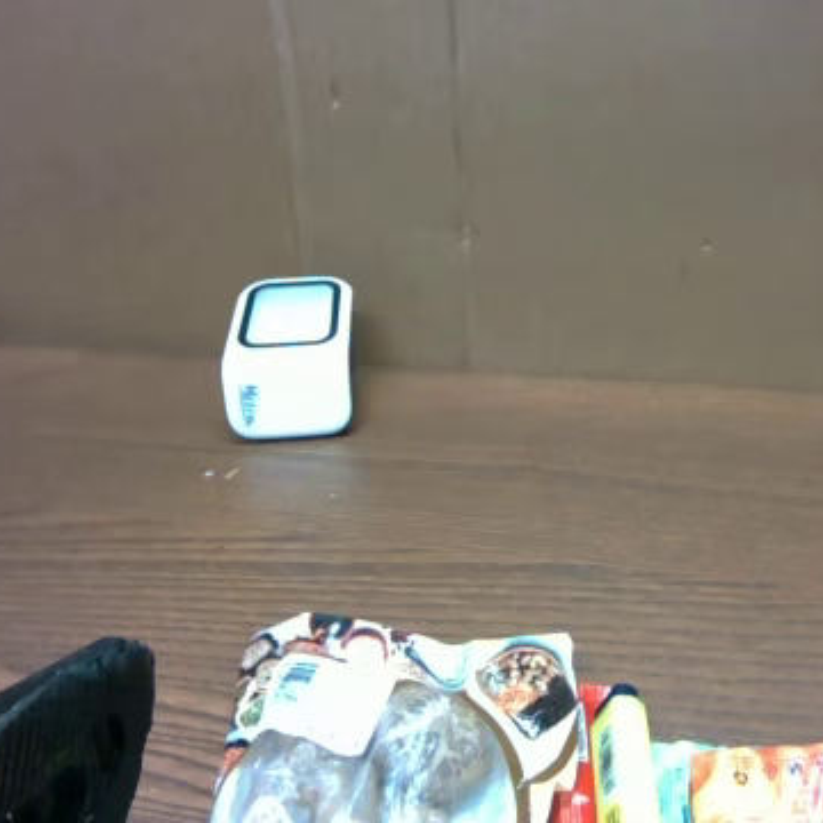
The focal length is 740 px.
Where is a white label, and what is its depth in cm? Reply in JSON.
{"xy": [330, 693], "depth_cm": 28.5}
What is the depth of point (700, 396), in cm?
59.9
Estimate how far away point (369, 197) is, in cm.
60.9
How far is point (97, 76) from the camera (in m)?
0.615
